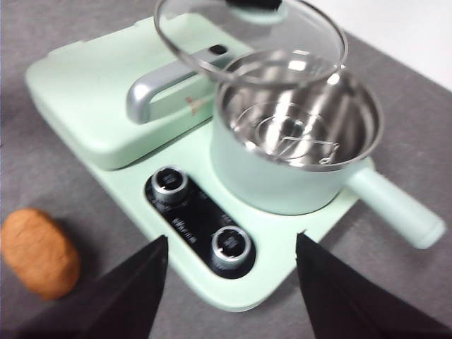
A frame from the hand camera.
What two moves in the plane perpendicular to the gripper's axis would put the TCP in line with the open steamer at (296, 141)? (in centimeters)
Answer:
Right 7.2 cm, down 2.8 cm.
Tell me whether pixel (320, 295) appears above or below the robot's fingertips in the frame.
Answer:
Below.
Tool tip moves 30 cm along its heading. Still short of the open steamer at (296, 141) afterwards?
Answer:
No.
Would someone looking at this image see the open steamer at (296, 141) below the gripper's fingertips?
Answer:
No.
